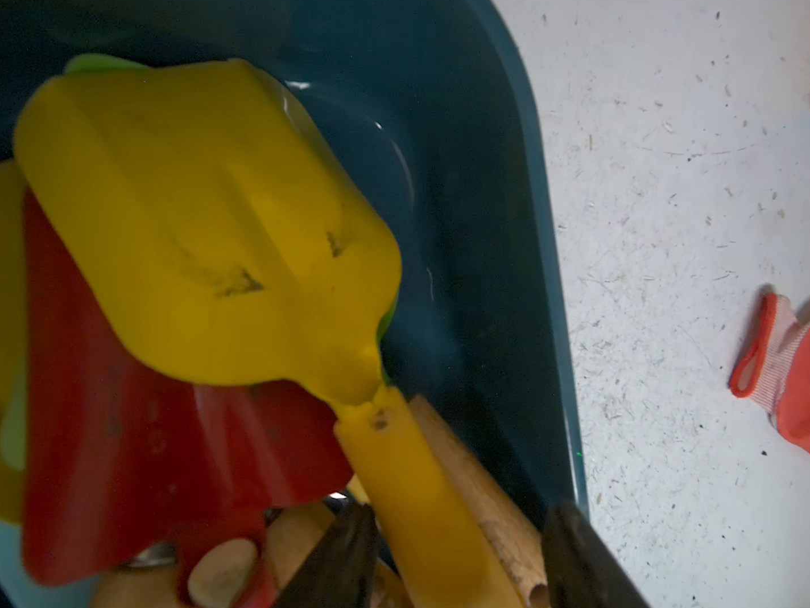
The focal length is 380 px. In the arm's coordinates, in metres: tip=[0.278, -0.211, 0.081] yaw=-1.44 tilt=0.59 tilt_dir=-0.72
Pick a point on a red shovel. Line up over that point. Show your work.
Red shovel: at (157, 459)
Going straight down, the gripper lands at: (462, 520)
Gap right in the picture ≈ -0.064 m
Gap up in the picture ≈ 0.020 m
Picture right, in the arm's axes = (cos(yaw), sin(yaw)) = (cos(-1.44), sin(-1.44)) = (0.130, -0.991)
Picture up, in the arm's axes = (-sin(yaw), cos(yaw)) = (0.991, 0.130)
Move = gap right × picture right + gap up × picture up = -0.064 × (0.130, -0.991) + 0.020 × (0.991, 0.130) = (0.011, 0.066) m
Goal = tip + move = (0.278, -0.211) + (0.011, 0.066) = (0.289, -0.145) m
Distance to move = √(0.011² + 0.066²) = 0.067 m
Lined up before the move (within 0.02 m)? 0.067 ≥ 0.02, so no
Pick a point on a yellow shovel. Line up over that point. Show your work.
Yellow shovel: at (233, 250)
Going straight down, the gripper lands at: (462, 520)
Gap right in the picture ≈ -0.047 m
Gap up in the picture ≈ 0.063 m
Picture right, in the arm's axes = (cos(yaw), sin(yaw)) = (cos(-1.44), sin(-1.44)) = (0.130, -0.991)
Picture up, in the arm's axes = (-sin(yaw), cos(yaw)) = (0.991, 0.130)
Move = gap right × picture right + gap up × picture up = -0.047 × (0.130, -0.991) + 0.063 × (0.991, 0.130) = (0.056, 0.055) m
Goal = tip + move = (0.278, -0.211) + (0.056, 0.055) = (0.334, -0.156) m
Distance to move = √(0.056² + 0.055²) = 0.078 m
Lined up before the move (within 0.02 m)? 0.078 ≥ 0.02, so no
